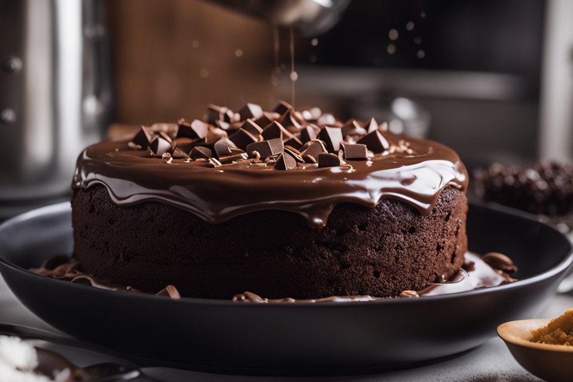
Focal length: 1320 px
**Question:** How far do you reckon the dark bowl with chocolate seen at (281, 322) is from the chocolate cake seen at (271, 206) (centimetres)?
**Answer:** About 6.5 centimetres.

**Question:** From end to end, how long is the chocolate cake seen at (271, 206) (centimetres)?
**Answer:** About 19.4 centimetres.

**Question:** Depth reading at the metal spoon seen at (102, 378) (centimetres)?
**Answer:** About 58.7 centimetres.

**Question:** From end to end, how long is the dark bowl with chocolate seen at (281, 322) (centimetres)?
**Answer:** About 24.3 centimetres.

